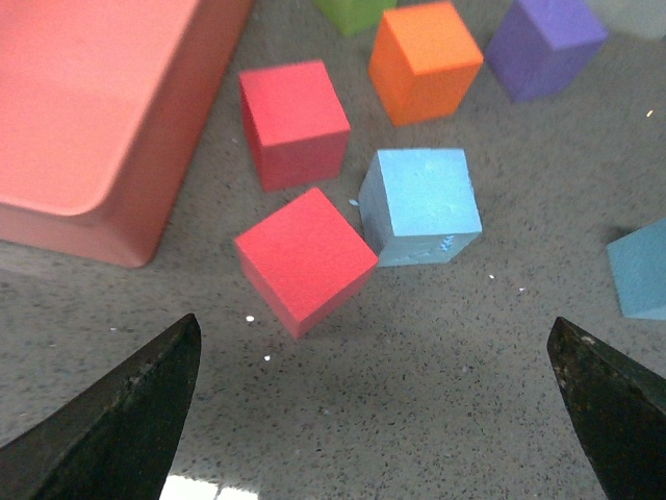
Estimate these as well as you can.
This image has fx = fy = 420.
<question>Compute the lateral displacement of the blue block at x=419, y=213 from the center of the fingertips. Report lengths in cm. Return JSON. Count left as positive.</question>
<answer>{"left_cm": -4.4}</answer>
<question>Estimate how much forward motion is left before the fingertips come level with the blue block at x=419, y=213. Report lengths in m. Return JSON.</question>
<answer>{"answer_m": 0.151}</answer>
